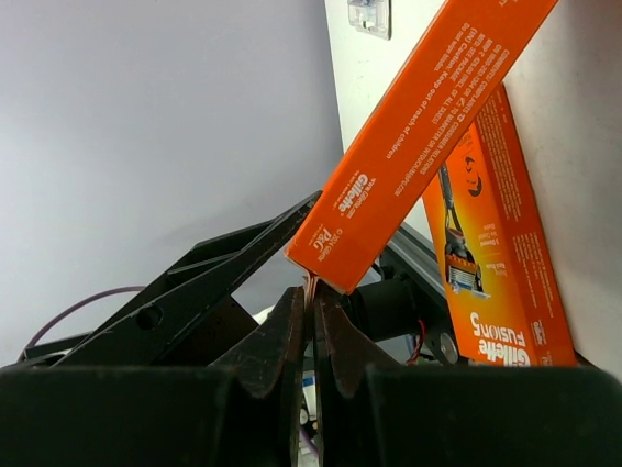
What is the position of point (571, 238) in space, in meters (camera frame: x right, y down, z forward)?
(0.137, 0.003, 0.225)

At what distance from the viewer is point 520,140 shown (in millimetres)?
250

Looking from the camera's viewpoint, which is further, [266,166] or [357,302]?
[266,166]

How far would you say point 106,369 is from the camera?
0.112 feet

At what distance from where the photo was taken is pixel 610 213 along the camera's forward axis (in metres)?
0.198

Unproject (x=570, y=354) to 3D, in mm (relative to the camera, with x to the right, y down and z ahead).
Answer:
(144, 67, 237)

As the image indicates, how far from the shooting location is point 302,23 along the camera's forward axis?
627mm

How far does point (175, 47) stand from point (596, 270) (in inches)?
22.93

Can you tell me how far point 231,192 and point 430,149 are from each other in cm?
58.1

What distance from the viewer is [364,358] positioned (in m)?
0.084

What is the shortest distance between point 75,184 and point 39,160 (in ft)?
0.181

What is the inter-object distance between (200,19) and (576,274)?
0.571 meters

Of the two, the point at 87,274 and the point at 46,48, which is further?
the point at 87,274

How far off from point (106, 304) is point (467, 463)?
753mm

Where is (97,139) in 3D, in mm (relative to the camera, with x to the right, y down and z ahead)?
(-306, -135, 617)

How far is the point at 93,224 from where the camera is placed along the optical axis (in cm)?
65.4

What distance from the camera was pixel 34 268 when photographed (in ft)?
2.152

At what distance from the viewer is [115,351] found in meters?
0.155

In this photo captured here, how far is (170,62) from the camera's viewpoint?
1.993 ft

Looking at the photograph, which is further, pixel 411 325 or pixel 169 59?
pixel 169 59

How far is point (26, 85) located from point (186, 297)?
583 mm

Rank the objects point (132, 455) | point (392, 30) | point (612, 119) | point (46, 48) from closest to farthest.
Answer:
point (132, 455)
point (612, 119)
point (392, 30)
point (46, 48)

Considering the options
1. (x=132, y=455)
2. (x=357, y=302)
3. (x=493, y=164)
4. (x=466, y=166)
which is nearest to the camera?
(x=132, y=455)
